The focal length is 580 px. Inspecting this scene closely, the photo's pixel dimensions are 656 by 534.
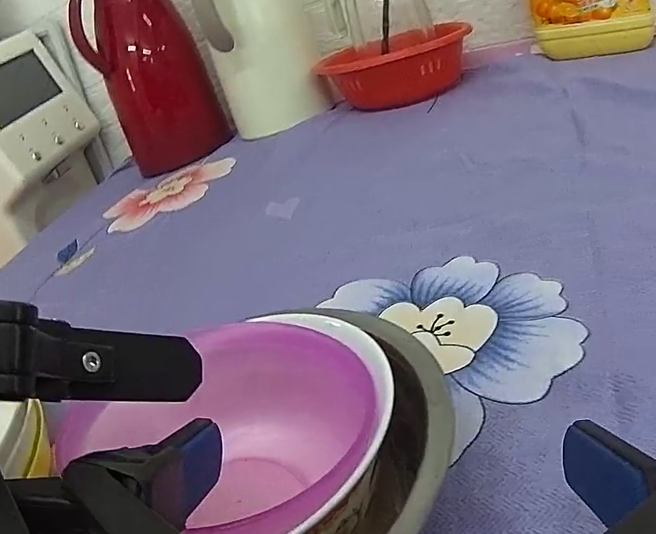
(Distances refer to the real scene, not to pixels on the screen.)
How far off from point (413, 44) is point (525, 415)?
0.52m

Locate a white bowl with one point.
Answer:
(383, 415)

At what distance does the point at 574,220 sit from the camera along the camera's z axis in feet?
0.98

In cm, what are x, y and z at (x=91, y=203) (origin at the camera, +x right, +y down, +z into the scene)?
(-31.2, -8.3, 72.8)

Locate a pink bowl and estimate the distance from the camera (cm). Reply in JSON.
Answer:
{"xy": [286, 395], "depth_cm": 19.1}

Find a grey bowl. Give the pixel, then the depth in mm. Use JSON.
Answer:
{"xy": [435, 437], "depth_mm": 137}

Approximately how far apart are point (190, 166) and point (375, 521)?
25.65 inches

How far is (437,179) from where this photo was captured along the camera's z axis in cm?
40.9

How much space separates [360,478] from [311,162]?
43.9cm

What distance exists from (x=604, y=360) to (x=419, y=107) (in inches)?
17.41

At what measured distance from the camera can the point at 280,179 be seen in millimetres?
527

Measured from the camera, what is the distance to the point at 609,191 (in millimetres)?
313

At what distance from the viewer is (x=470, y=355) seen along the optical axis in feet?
0.79

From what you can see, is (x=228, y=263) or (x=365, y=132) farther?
(x=365, y=132)

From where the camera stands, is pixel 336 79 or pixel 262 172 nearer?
pixel 262 172

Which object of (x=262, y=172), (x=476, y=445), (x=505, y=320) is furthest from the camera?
(x=262, y=172)

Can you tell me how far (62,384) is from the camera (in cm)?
13.0

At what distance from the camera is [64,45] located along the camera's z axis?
856mm

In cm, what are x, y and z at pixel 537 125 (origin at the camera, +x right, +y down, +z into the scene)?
(16.5, -11.4, 44.0)

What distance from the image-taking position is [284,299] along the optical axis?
13.17 inches
